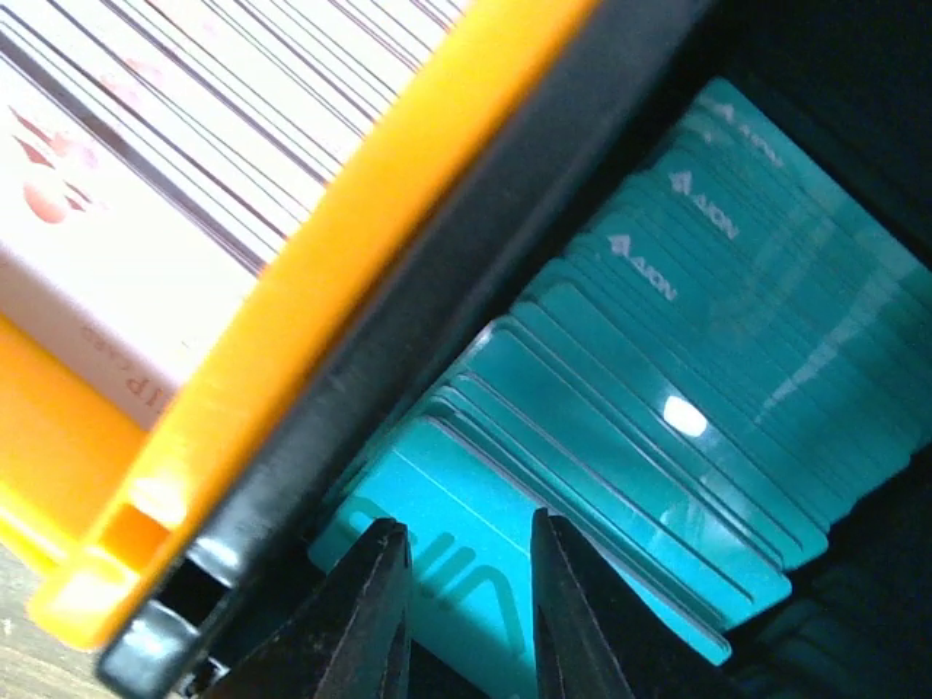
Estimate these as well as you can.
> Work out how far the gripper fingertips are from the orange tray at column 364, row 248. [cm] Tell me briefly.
The gap is 5.6 centimetres.
